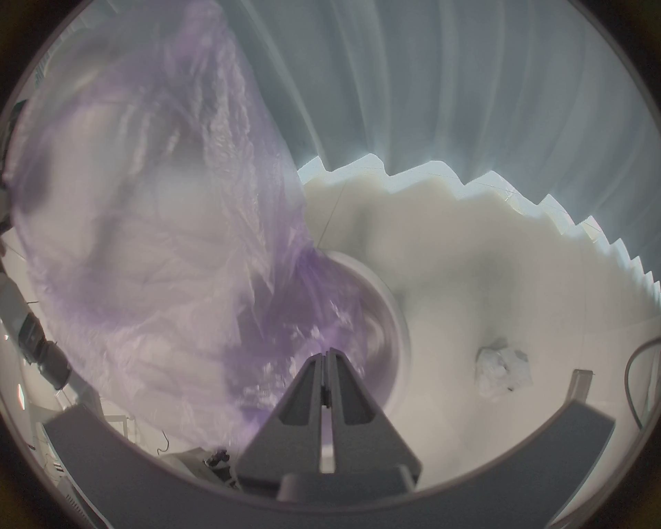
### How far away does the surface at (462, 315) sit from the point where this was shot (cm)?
32.3

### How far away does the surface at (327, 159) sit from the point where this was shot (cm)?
50.5

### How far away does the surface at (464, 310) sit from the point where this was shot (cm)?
32.5

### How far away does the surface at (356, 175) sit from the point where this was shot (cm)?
56.2

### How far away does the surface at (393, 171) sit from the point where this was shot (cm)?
45.6

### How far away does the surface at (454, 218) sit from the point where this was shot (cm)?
40.5

